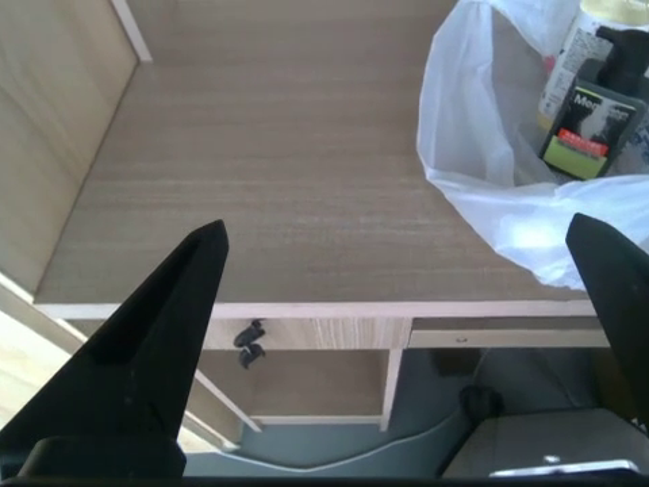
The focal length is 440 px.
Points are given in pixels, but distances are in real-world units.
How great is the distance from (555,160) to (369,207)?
181mm

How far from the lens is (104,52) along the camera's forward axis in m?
0.478

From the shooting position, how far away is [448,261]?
0.367m

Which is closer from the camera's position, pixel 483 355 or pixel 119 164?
pixel 119 164

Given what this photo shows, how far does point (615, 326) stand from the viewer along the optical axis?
0.101 metres

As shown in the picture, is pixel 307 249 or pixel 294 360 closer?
pixel 307 249

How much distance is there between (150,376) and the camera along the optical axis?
0.087 meters

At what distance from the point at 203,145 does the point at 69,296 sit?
0.187m

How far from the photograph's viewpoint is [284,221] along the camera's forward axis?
401 millimetres

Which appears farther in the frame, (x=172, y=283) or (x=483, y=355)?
(x=483, y=355)

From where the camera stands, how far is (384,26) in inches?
22.40

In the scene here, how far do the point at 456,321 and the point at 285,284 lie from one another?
186mm

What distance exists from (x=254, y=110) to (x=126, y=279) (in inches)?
8.74

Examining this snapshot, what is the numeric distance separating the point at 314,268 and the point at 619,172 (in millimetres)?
293

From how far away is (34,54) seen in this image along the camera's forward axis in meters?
0.380

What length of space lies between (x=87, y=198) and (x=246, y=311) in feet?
0.642

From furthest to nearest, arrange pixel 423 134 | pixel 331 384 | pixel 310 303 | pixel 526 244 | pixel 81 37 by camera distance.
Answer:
pixel 331 384, pixel 81 37, pixel 423 134, pixel 310 303, pixel 526 244

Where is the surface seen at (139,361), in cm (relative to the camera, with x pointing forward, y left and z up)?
(8.4, 3.4, -2.2)

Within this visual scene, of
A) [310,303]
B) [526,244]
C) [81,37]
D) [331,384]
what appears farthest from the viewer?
[331,384]

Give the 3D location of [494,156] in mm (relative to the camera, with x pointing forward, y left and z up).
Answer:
(392, -151, 77)

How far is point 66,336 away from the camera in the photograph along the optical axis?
42.8cm

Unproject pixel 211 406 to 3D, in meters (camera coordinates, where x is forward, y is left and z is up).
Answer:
(0.797, 0.199, -0.289)

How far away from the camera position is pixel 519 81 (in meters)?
0.467
